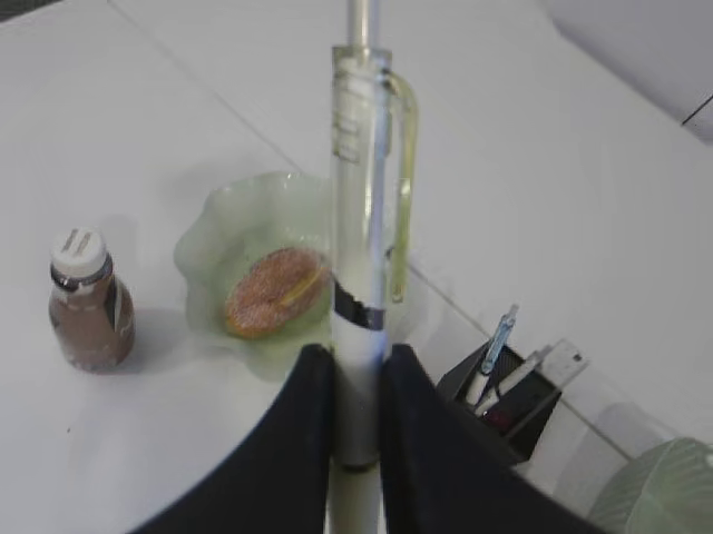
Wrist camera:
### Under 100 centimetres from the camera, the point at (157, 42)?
yes

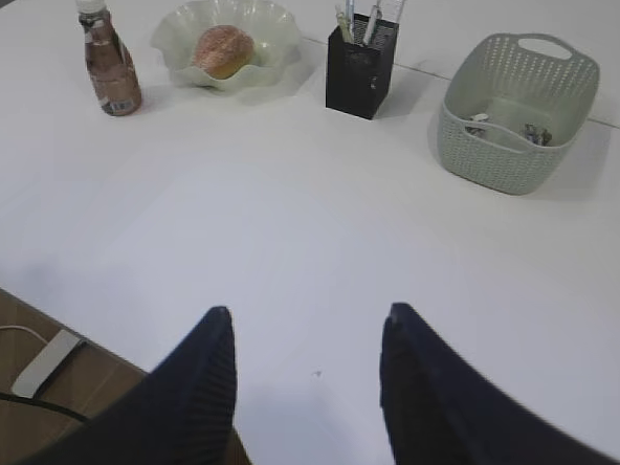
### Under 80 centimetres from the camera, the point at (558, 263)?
yes

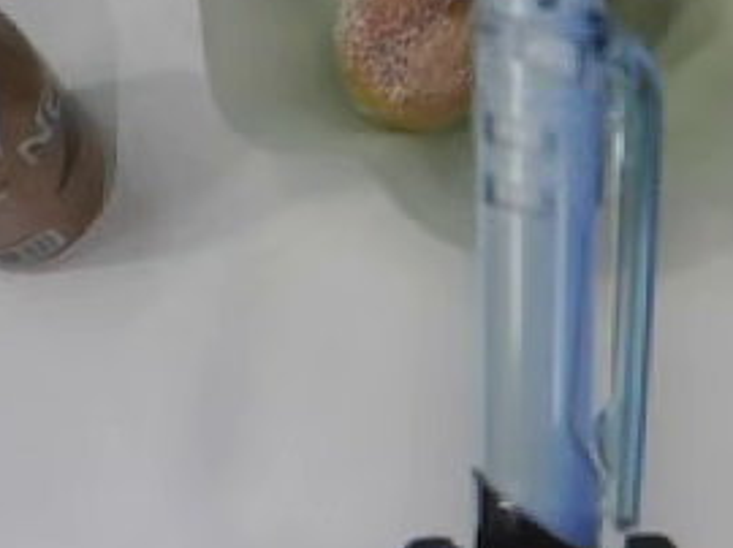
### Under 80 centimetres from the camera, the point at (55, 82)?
yes

